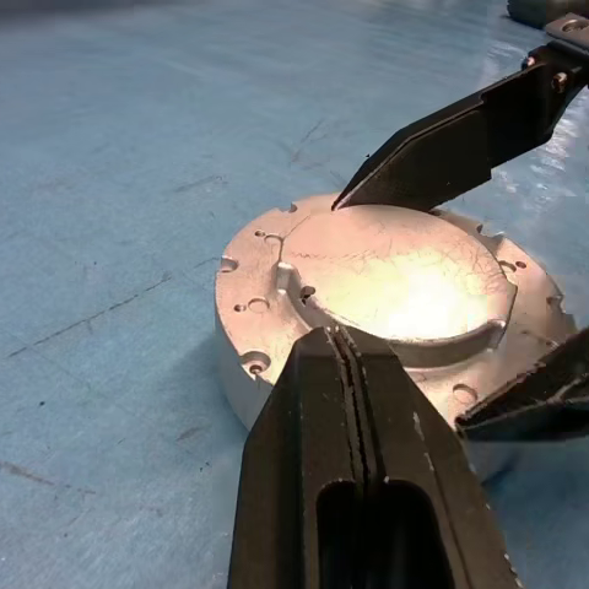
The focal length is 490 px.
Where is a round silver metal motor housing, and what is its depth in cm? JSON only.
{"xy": [464, 306], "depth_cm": 11.5}
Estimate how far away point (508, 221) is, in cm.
23.8
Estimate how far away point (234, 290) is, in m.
0.124
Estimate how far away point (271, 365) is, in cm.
10.8
